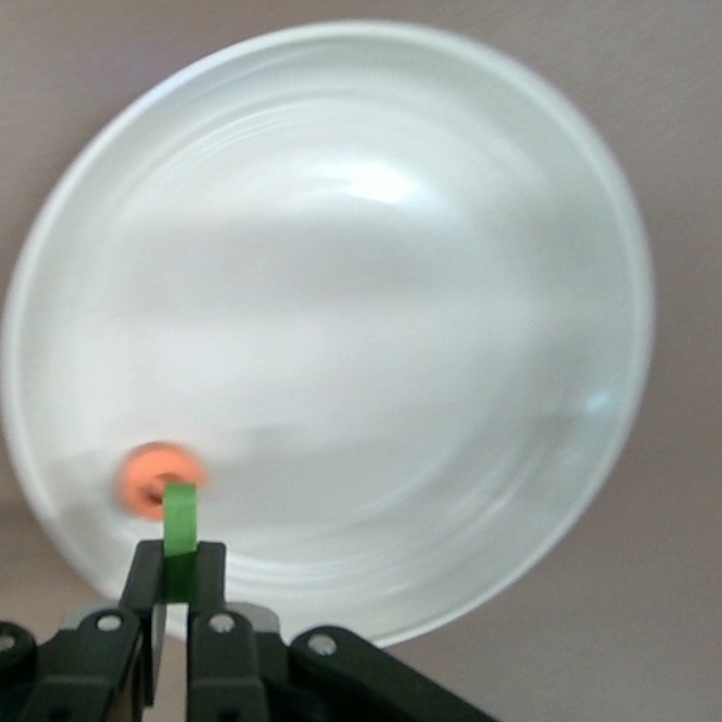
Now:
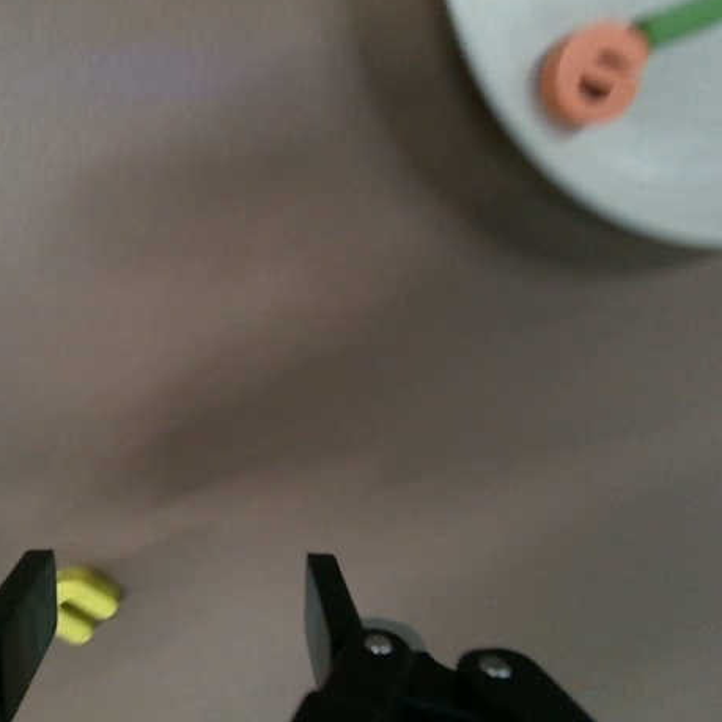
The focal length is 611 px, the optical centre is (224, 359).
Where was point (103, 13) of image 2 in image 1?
out of view
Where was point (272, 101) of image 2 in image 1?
out of view
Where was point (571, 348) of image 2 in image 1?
hidden
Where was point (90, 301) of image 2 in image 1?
out of view
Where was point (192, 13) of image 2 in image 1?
out of view
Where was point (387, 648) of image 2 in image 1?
on the gripper
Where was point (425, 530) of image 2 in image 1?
out of view
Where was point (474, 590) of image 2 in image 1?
out of view
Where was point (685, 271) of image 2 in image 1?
hidden
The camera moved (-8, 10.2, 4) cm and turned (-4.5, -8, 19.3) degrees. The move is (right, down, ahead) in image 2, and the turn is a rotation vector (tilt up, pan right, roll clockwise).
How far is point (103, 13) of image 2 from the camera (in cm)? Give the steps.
Match in image 1: out of view, so can't triangulate
Depth by eye ≈ 16.0 cm
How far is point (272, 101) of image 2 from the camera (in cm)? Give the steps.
Match in image 1: out of view, so can't triangulate
Depth by eye ≈ 17.0 cm
